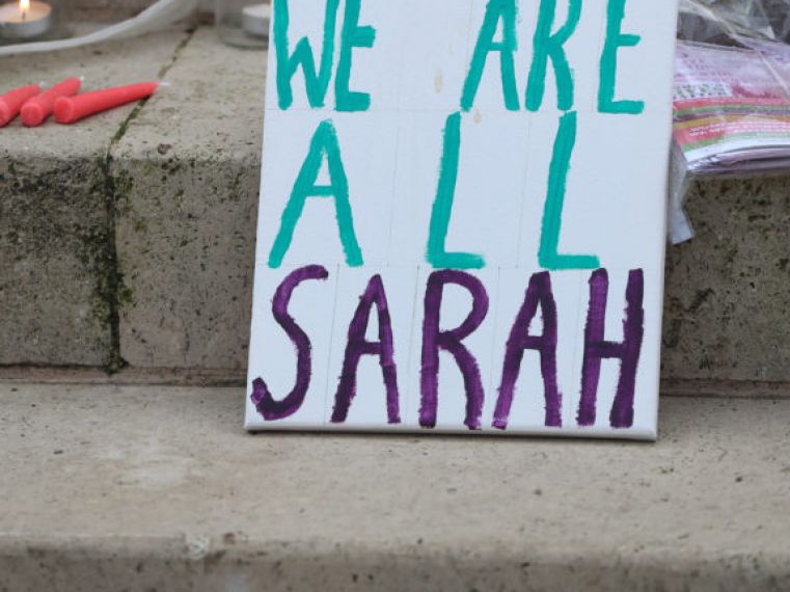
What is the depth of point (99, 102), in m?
3.778
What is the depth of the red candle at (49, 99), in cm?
375.3
